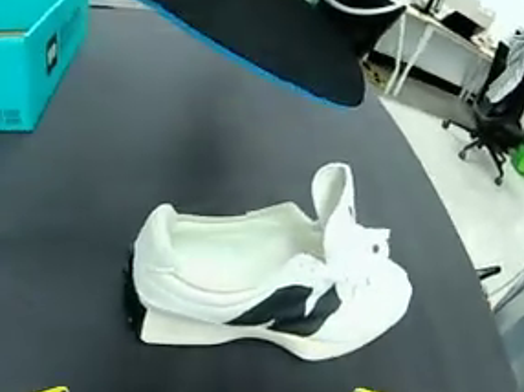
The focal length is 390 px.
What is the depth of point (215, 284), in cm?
30.8
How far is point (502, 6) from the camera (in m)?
2.41
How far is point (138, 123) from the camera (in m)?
0.52
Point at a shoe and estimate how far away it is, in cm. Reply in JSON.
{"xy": [272, 281], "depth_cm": 29.2}
